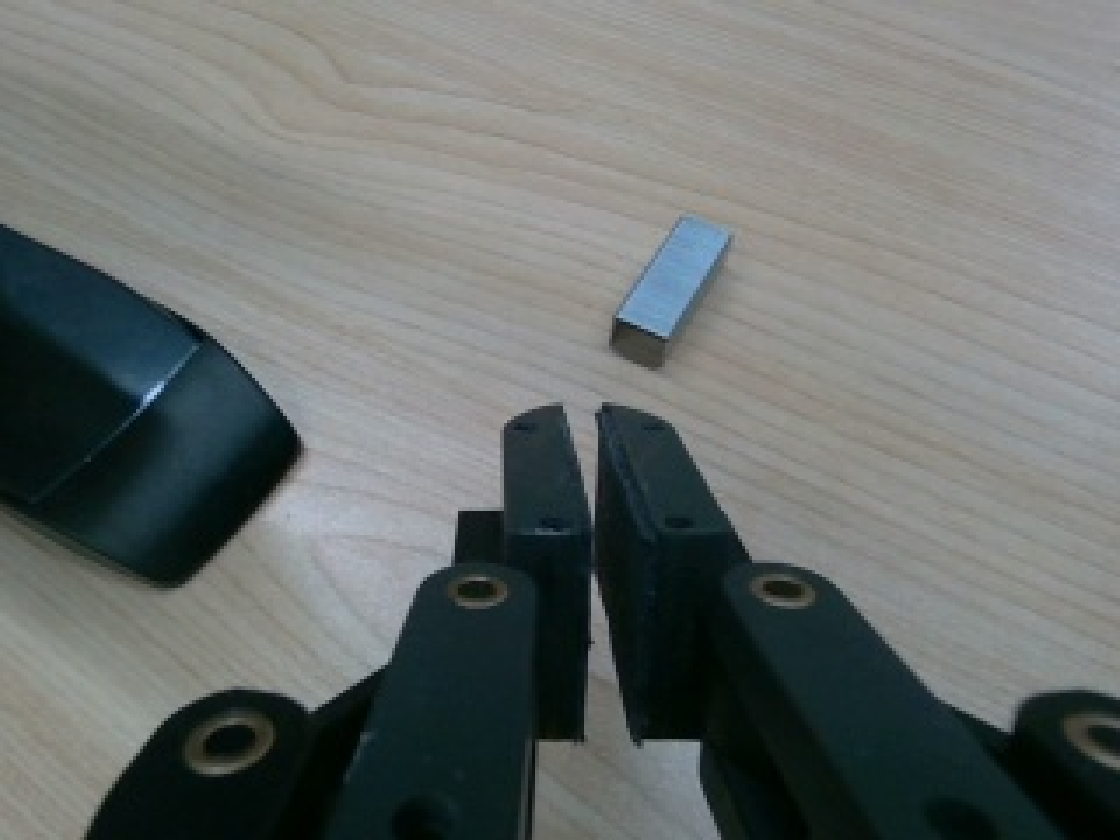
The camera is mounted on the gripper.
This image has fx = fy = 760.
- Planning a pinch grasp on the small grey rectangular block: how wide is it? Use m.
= 0.013
